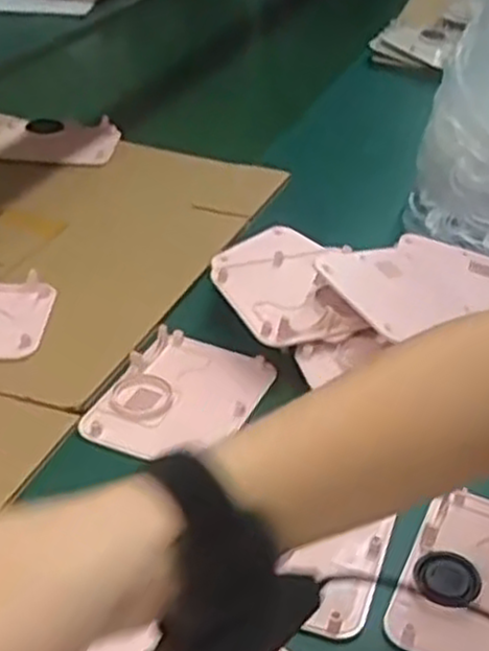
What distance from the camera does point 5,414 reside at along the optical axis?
1.811 feet

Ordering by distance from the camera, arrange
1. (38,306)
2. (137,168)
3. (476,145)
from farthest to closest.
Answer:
(137,168), (476,145), (38,306)

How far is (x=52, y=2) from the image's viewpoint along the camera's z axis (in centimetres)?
138.6

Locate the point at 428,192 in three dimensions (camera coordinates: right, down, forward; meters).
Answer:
(0.185, -0.131, 0.792)

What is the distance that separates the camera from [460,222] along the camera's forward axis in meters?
0.762

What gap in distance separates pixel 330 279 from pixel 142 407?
0.530ft

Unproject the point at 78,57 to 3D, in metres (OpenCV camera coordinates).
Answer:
(-0.251, -0.411, 1.351)

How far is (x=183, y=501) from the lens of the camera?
25.0 cm

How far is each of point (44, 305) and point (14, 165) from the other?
0.885 feet

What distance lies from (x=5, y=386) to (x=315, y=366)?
0.699ft

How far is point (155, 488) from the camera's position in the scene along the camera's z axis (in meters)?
0.251

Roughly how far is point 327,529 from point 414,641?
15.3cm

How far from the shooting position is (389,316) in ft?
1.833

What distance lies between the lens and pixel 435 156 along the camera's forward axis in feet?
2.528

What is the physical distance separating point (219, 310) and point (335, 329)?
0.095m

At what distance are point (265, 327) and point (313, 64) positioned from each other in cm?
136.7

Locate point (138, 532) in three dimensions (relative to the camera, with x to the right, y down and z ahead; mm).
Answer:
(-33, 64, 243)

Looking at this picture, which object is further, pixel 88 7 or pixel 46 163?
pixel 88 7

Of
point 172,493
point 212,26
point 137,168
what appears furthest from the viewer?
point 212,26

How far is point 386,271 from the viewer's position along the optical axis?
619 millimetres

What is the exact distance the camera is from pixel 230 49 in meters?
1.722

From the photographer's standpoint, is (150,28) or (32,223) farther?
(150,28)

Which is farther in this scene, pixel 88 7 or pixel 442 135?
pixel 88 7
